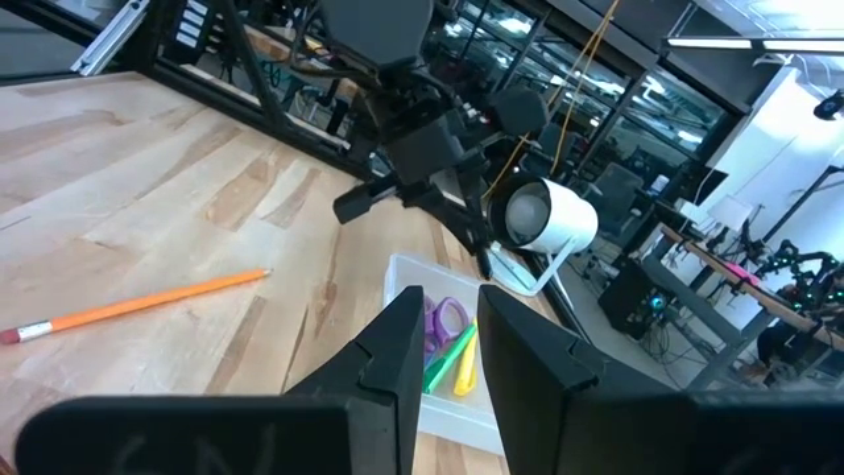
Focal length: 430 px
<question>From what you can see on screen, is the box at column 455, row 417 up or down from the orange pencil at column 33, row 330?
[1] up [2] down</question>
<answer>[2] down</answer>
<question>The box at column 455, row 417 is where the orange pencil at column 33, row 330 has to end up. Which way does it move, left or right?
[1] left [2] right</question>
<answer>[2] right</answer>
